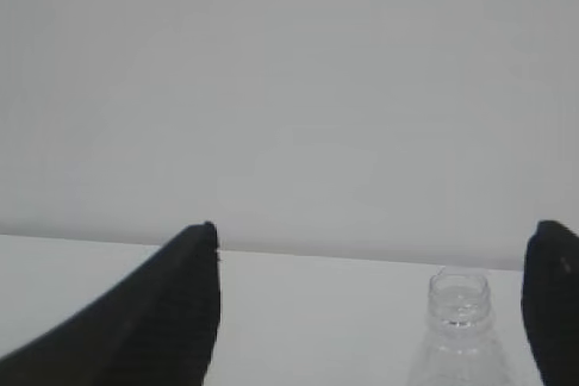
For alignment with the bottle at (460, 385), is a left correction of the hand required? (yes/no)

No.

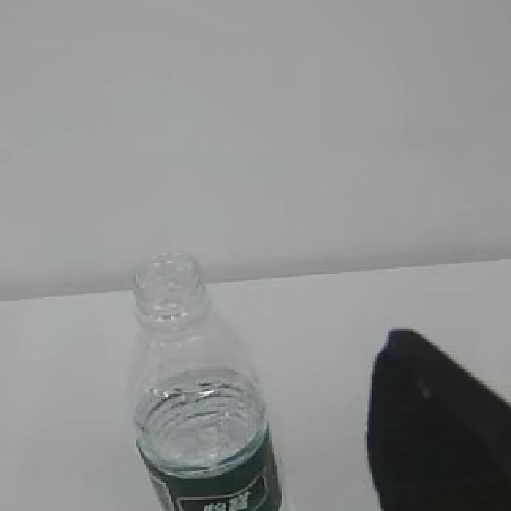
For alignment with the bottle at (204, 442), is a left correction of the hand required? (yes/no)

No.

